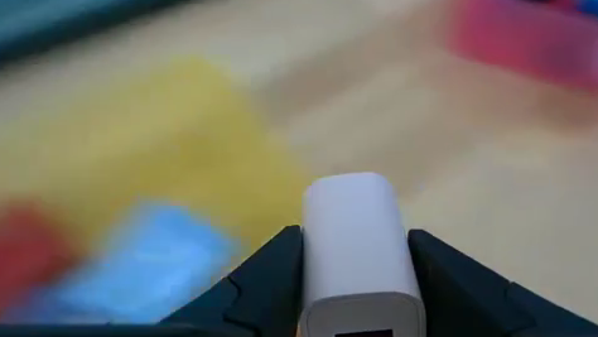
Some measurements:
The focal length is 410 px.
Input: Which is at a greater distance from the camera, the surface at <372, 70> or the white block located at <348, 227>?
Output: The surface at <372, 70> is the farther one.
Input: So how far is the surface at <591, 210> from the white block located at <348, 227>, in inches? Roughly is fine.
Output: Just about 11 in.
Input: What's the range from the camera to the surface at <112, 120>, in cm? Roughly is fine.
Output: The camera is 28 cm from the surface at <112, 120>.
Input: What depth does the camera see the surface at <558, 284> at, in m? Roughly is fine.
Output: About 0.26 m from the camera.
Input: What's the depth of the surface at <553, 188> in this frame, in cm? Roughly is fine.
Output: 30 cm from the camera.
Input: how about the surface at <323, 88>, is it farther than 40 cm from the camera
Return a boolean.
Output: False
